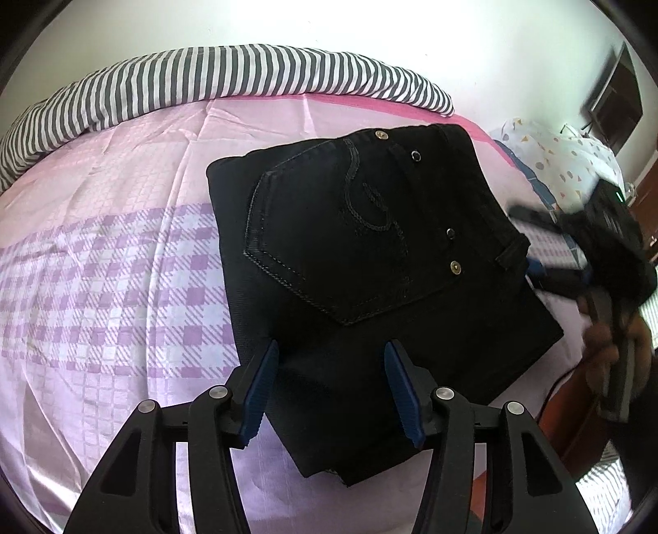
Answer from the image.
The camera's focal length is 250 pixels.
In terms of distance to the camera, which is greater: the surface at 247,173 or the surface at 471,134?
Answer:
That's the surface at 471,134.
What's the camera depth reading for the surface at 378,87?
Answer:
The depth is 0.360m.
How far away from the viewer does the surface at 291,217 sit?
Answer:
Looks like 0.132m.
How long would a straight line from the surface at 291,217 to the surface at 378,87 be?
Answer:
Roughly 0.404m in a straight line.
